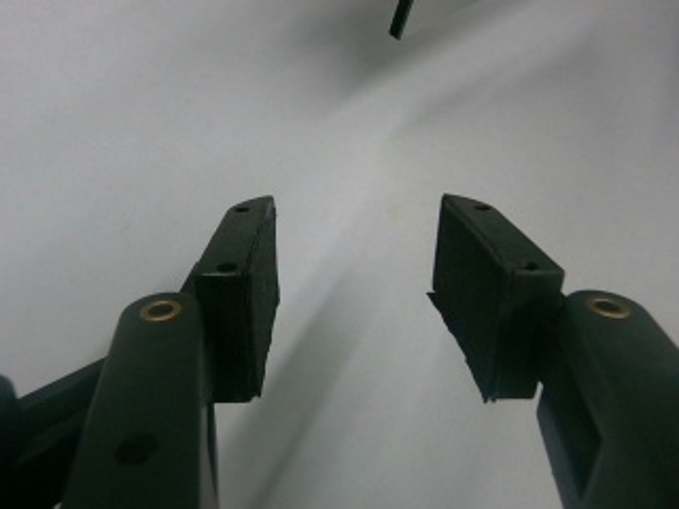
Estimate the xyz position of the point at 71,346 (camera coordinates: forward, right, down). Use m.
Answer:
(0.119, -0.070, 0.024)

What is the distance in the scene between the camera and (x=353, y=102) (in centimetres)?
18.8

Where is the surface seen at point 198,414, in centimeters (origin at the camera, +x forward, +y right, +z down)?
(5.4, -1.7, 1.9)

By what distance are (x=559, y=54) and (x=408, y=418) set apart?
21.3cm

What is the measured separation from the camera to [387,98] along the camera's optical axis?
0.637ft

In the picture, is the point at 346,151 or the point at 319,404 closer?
the point at 319,404

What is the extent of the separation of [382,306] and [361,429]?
38mm

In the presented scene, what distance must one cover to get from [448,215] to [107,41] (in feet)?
0.497

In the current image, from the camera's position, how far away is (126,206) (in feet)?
0.464

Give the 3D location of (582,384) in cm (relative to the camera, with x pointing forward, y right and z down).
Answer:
(6.6, 3.4, 1.8)

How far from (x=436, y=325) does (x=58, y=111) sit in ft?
0.473

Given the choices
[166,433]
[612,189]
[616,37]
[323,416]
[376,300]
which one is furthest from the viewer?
[616,37]

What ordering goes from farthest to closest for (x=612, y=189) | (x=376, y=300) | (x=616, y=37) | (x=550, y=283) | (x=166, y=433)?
(x=616, y=37) > (x=612, y=189) > (x=376, y=300) > (x=550, y=283) > (x=166, y=433)

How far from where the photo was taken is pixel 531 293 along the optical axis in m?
0.077

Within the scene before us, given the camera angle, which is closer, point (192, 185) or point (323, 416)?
point (323, 416)

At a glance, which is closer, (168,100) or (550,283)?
(550,283)

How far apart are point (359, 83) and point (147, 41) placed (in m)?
0.086

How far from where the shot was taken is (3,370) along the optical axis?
11.2 centimetres

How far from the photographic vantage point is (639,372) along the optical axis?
0.062m

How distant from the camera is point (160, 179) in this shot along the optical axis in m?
0.149

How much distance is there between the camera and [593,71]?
0.244m

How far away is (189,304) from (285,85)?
0.132 metres

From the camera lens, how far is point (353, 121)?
0.600ft
